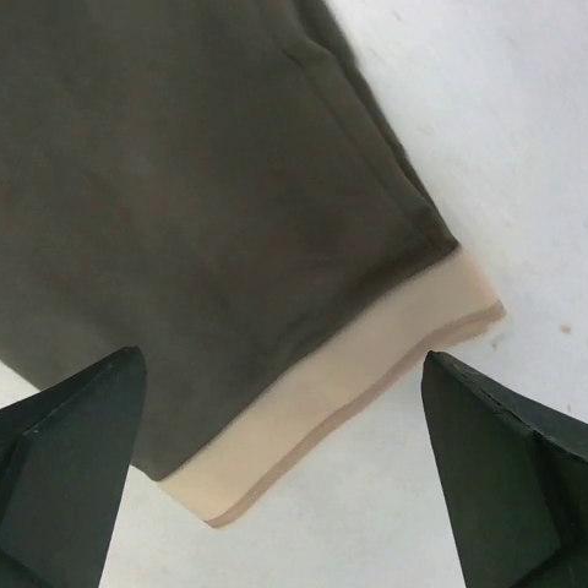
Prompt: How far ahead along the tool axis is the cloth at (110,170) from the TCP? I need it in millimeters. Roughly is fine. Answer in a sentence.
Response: For the fingertips to be even with the cloth at (110,170), the arm must advance 62 millimeters.

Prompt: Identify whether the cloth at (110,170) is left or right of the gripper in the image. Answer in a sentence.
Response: To line up with the cloth at (110,170), the gripper must shift left.

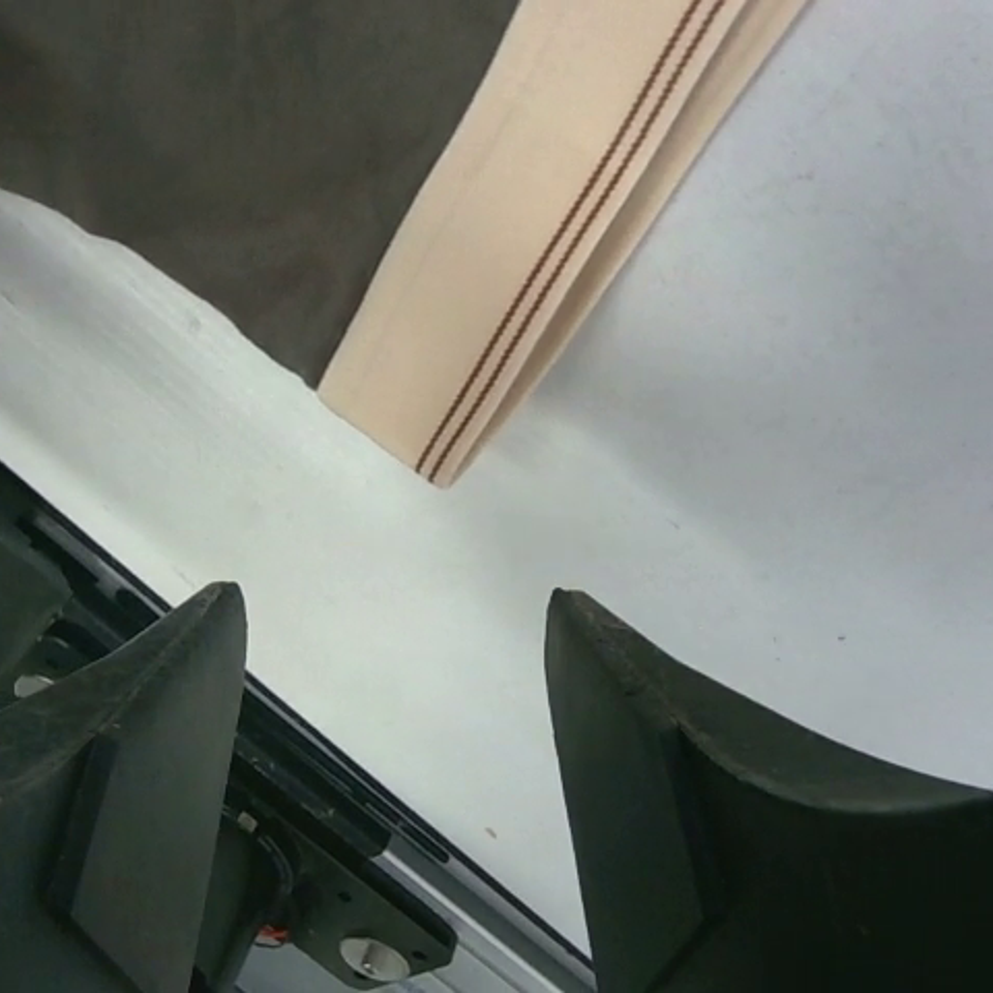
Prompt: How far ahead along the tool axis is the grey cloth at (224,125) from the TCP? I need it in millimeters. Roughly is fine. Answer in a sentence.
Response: For the fingertips to be even with the grey cloth at (224,125), the arm must advance 108 millimeters.

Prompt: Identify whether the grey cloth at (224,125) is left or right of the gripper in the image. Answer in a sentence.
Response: To line up with the grey cloth at (224,125), the gripper must shift left.

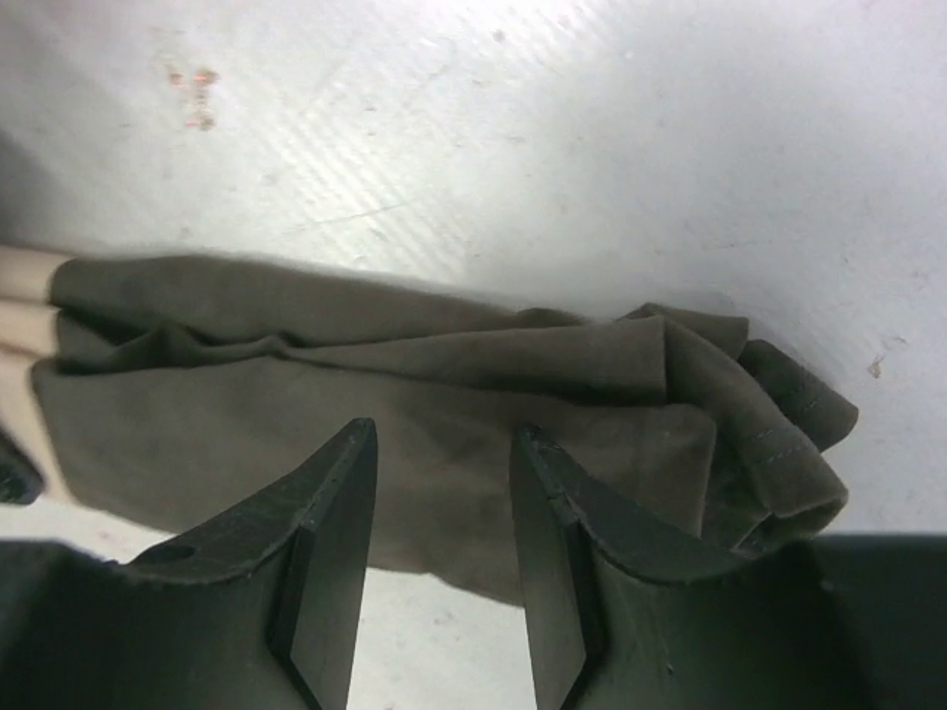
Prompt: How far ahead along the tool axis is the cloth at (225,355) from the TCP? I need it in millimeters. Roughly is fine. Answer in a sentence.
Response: For the fingertips to be even with the cloth at (225,355), the arm must advance 32 millimeters.

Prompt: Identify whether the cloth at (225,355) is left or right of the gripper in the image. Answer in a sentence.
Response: To line up with the cloth at (225,355), the gripper must shift left.

